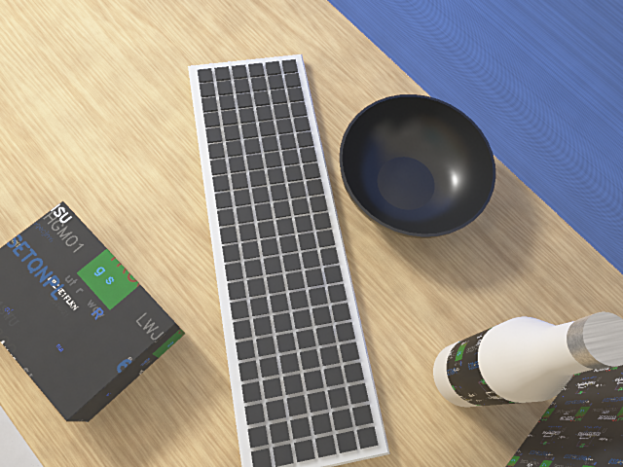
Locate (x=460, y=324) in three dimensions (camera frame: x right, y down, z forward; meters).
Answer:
(0.149, 0.091, 0.525)

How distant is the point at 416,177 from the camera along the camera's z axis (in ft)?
1.879

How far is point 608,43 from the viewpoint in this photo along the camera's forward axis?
562 millimetres

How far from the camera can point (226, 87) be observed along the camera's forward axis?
0.578m

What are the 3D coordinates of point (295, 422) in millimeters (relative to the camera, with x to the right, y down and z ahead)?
(-14, 168, 466)

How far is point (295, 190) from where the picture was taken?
0.542 m

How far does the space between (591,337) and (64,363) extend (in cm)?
38.7

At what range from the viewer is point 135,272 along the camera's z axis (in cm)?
51.7

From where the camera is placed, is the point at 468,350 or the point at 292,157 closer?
the point at 468,350

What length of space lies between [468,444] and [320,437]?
0.459 feet

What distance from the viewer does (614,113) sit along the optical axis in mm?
611

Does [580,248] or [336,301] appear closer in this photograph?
[336,301]

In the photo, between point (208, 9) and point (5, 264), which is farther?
point (208, 9)

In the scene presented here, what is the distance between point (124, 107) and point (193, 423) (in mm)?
342

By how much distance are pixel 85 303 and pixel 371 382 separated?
0.263 m

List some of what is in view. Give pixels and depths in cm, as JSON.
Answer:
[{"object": "keyboard", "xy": [282, 270], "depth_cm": 51.5}, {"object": "box", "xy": [77, 315], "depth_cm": 44.4}]

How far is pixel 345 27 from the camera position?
639 mm

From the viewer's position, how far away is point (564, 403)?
48.2cm
